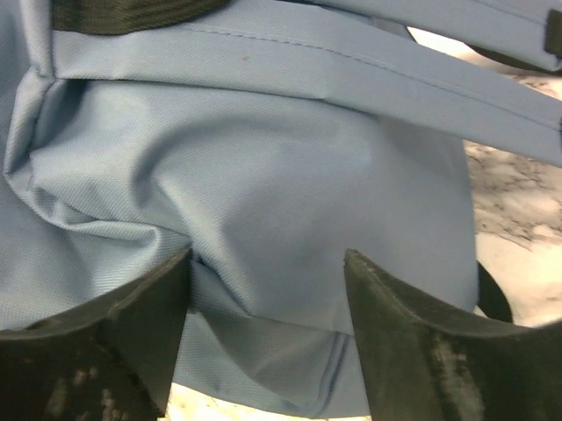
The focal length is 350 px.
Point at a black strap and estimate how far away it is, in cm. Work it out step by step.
Position in the image: (86, 17)
Edge pixels: (52, 17), (195, 17)
Size in the image = 195 - 52 = 143 px
Actual size ≈ 5.5 cm
Depth = focal length · actual size / size in the image = 350 · 5.5 / 143 = 13.5 cm
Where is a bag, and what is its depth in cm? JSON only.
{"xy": [270, 136], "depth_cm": 14.6}
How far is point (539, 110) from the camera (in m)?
0.176
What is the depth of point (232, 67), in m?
0.138
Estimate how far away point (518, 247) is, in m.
0.293
